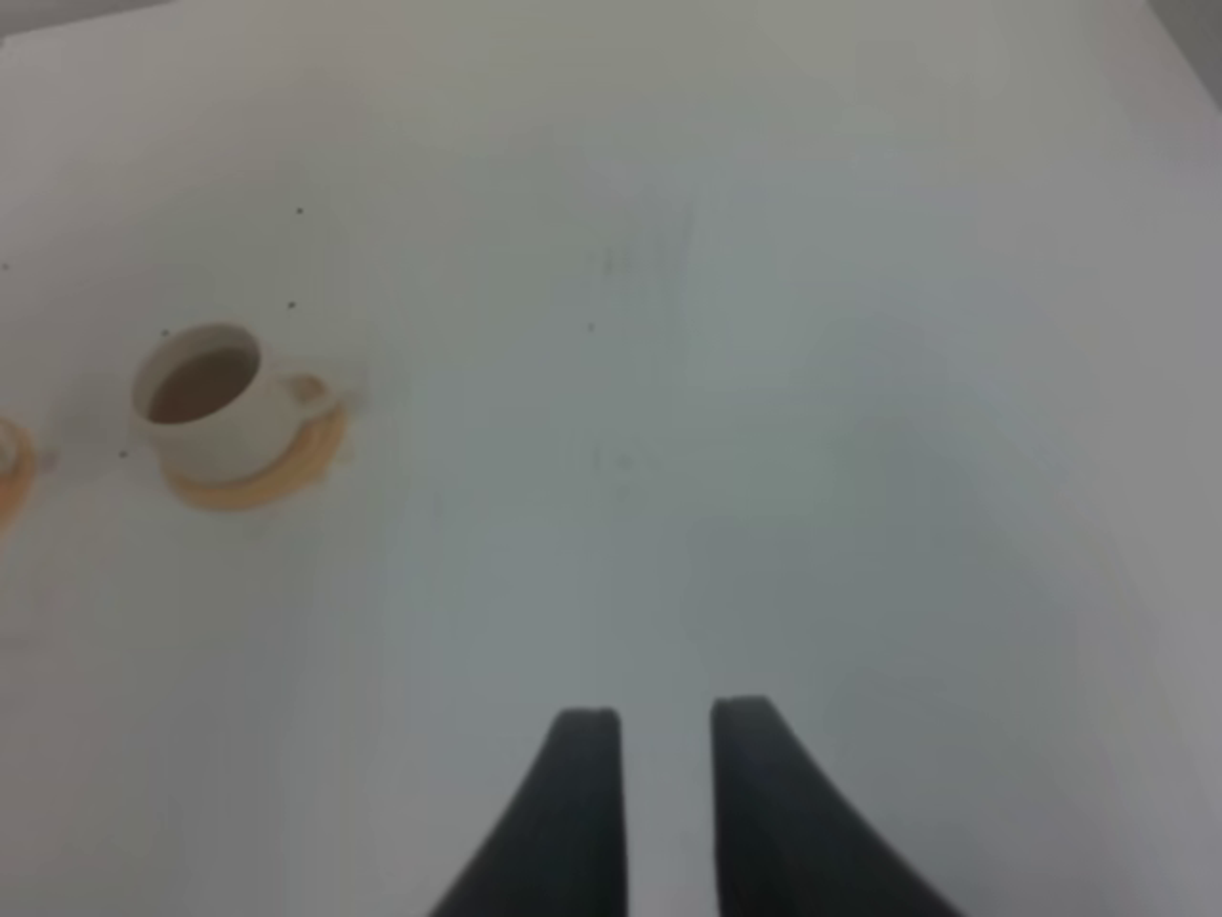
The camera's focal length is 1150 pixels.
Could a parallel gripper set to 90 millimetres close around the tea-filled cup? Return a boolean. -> True
